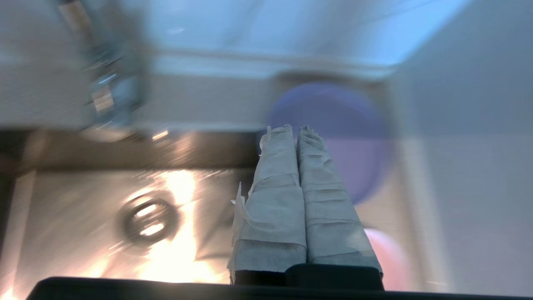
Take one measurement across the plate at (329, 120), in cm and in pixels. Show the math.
Actual size ≈ 20.1 cm
Edges: (294, 87), (385, 173)
Apparent size = √((385 - 294)² + (173 - 87)²) = 125 px
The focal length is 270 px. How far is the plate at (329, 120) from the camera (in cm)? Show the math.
Depth = focal length · actual size / apparent size = 270 · 20.1 / 125 = 43.4 cm
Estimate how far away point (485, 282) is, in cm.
34.4
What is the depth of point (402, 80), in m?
0.453
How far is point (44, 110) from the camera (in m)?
0.346
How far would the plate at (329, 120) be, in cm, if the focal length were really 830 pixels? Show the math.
Depth = focal length · actual size / apparent size = 830 · 20.1 / 125 = 133.5 cm
